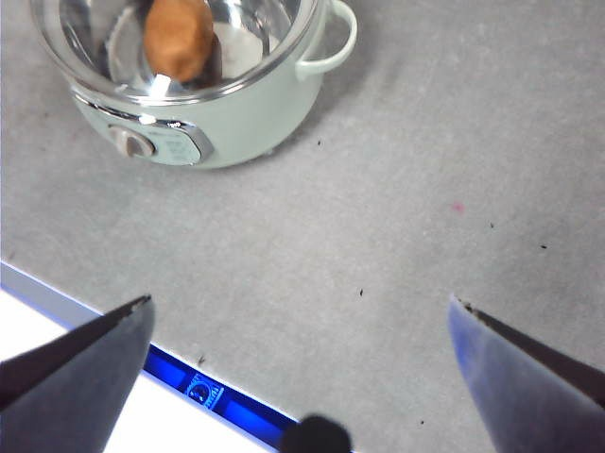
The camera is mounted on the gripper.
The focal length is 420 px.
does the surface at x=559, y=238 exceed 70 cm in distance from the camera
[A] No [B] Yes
[A] No
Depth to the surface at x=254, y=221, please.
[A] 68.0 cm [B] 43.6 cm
[B] 43.6 cm
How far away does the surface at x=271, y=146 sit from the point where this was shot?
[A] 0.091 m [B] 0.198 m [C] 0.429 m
[C] 0.429 m
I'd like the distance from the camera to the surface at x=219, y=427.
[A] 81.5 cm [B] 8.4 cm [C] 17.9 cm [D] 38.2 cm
[D] 38.2 cm
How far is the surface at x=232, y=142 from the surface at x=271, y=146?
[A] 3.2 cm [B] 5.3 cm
[B] 5.3 cm
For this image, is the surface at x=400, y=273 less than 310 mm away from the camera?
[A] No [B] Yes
[A] No
